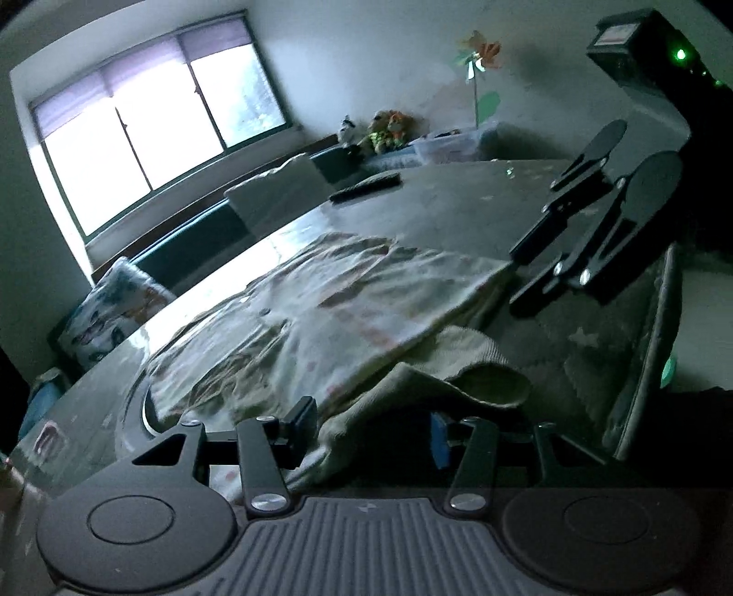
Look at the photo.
Please identify which of the spot at pixel (441, 67) and the spot at pixel (105, 198) is nearest the camera.
Answer: The spot at pixel (441, 67)
Please identify which of the spot at pixel (314, 202) and the spot at pixel (352, 563) is nearest the camera.
Answer: The spot at pixel (352, 563)
Please identify which of the spot at pixel (188, 369) and the spot at pixel (541, 395) is nearest the camera.
Answer: The spot at pixel (541, 395)
What distance is the spot at pixel (219, 84) from the camera at?
Answer: About 2.22 meters
Could you work out the distance between the spot at pixel (441, 67) and the spot at pixel (314, 202)?
Answer: About 1.12 meters
